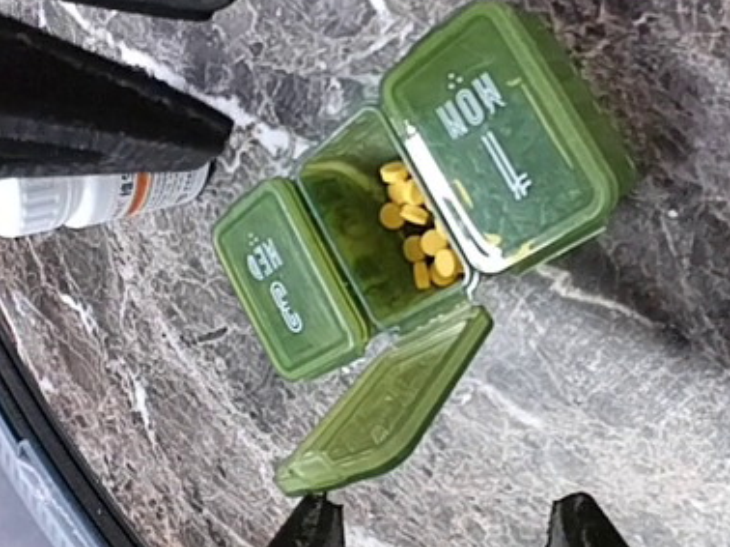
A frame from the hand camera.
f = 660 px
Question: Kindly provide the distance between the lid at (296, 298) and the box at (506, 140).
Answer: 0.058 m

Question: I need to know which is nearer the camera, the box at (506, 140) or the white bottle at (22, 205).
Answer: The box

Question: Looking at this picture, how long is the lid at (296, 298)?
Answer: 0.040 m

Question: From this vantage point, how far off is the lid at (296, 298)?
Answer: 0.132 m

